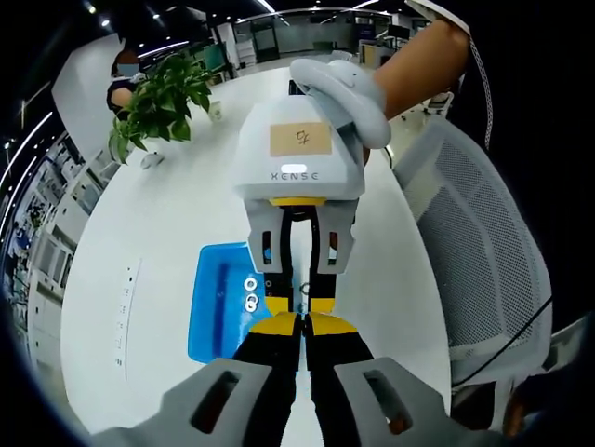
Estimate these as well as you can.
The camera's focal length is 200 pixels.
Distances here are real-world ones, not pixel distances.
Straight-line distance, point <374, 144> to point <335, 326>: 0.090 metres.
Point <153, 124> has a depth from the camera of 0.371 metres.
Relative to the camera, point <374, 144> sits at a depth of 0.083 metres.
